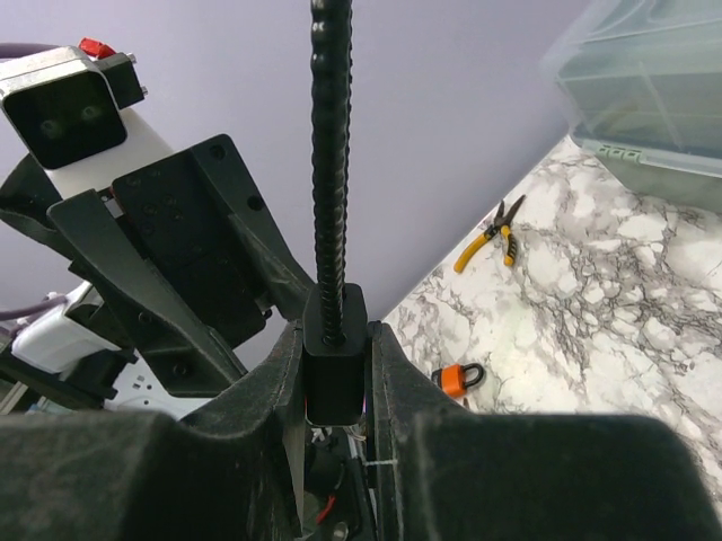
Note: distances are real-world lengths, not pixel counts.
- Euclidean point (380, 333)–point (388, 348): 0.014 meters
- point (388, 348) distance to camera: 0.114 meters
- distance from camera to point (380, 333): 0.128 meters
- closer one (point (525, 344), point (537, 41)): Point (525, 344)
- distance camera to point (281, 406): 0.081 meters
